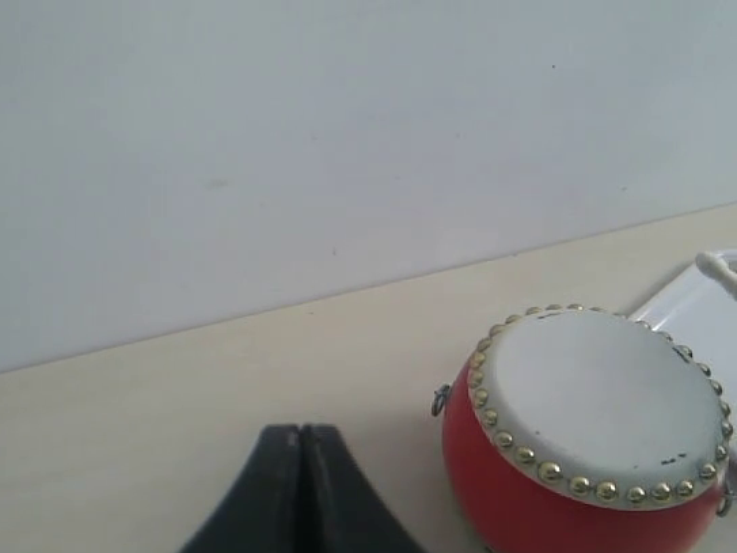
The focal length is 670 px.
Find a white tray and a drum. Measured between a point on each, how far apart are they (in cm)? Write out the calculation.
White tray: pixel (692, 306), depth ≈ 52.6 cm
Drum: pixel (588, 428), depth ≈ 31.8 cm
Difference across the image ≈ 17.8 cm
Depth difference = 52.6 - 31.8 = 20.8 cm
Straight-line distance = √(difference across the image² + depth difference²) = √(17.8² + 20.8²) = 27.4 cm
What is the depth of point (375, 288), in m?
0.554
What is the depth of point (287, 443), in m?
0.106
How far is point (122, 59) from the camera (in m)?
0.372
